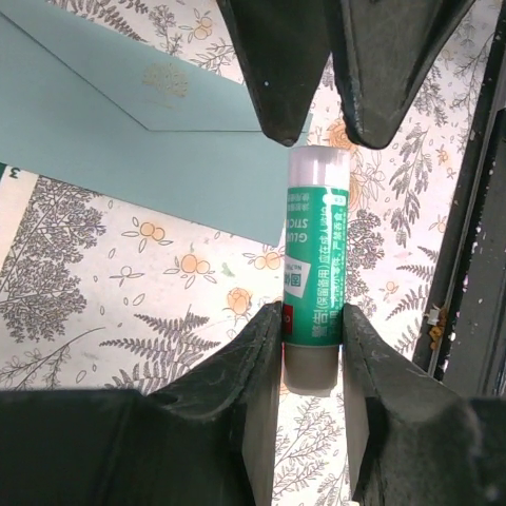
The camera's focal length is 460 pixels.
Based on the photo, the length of the green-labelled glue stick near (317, 162) is estimated at seven centimetres.
The physical width of the green-labelled glue stick near (317, 162) comes out to two centimetres.
Measured point to point, the green-labelled glue stick near (317, 162) and the envelope near (81, 108) are twenty-four centimetres apart.
In camera coordinates, the green-labelled glue stick near (317, 162) has a depth of thirteen centimetres.
